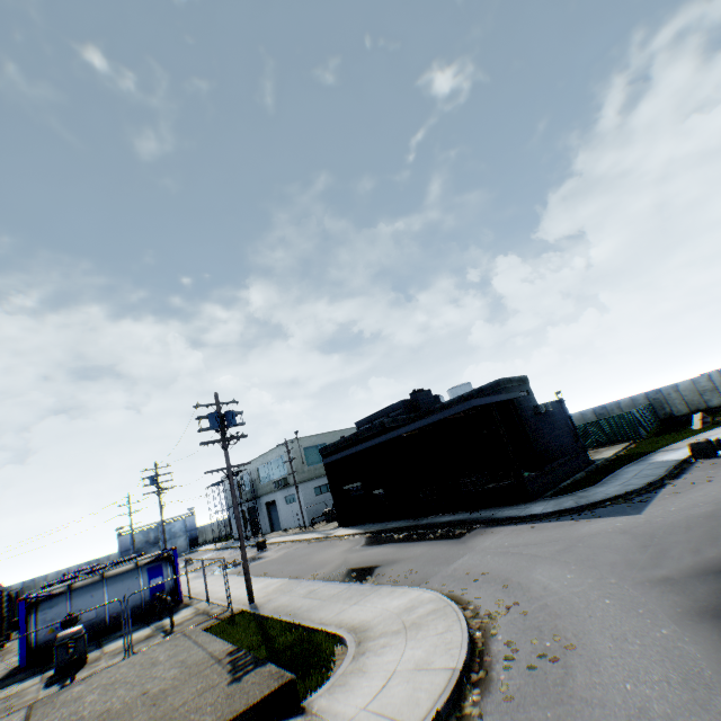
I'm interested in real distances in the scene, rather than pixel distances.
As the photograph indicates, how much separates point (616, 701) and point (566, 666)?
1.12 m

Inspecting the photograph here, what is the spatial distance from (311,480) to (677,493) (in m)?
35.5

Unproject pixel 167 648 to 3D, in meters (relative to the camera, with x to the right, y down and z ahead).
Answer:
(-6.25, 9.31, 11.66)

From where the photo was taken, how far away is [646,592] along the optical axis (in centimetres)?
788

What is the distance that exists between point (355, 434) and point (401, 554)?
520 inches

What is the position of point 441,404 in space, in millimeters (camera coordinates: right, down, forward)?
(6249, 3452, 27969)

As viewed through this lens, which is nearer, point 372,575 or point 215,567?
point 372,575

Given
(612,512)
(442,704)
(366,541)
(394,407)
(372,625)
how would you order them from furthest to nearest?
(394,407)
(366,541)
(612,512)
(372,625)
(442,704)

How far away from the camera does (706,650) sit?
226 inches

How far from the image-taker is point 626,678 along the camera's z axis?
5.66 meters

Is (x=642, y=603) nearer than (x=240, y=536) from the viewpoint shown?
Yes

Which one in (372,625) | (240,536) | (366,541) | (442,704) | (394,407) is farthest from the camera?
(394,407)

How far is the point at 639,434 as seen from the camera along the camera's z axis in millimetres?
30156

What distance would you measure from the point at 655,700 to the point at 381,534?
20226 millimetres

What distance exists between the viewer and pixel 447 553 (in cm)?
1517

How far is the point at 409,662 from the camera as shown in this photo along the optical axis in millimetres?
7559

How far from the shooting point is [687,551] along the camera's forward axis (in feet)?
29.9

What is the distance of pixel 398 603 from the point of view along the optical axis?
35.9 ft

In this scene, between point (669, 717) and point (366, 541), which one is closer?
point (669, 717)

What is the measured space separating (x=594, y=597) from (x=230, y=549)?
153ft

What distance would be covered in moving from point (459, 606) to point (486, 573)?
227 centimetres

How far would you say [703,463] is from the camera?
1702 cm

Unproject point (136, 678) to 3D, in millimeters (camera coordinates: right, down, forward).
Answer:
(-6121, 8711, 9867)
